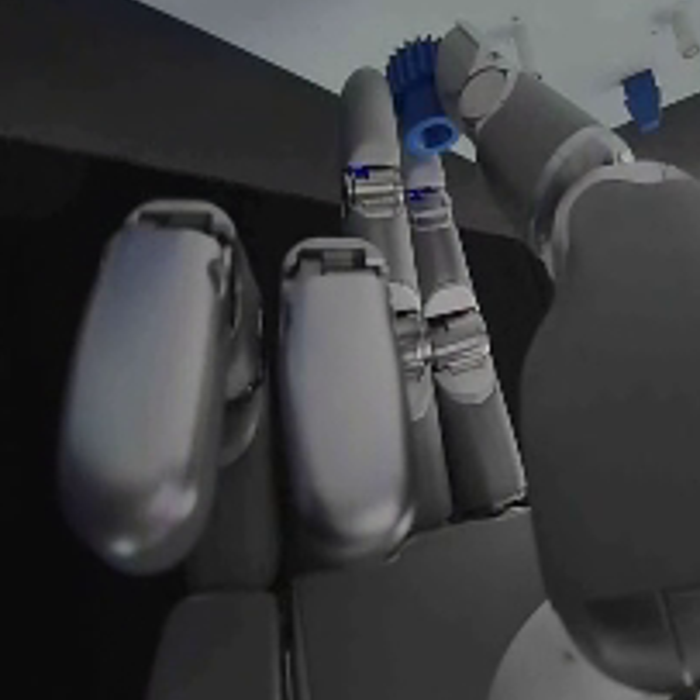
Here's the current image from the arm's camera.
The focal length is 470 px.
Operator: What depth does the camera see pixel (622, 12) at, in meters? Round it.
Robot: 0.14 m from the camera.
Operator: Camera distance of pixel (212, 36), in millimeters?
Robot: I'd say 152 mm.
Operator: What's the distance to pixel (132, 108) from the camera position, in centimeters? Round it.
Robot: Maybe 18 cm.
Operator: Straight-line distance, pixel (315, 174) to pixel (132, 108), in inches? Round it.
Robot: The distance is about 5 in.
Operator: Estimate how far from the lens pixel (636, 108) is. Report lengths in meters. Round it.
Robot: Estimated at 0.19 m.
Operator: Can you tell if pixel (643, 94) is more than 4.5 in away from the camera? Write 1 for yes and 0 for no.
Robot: 1
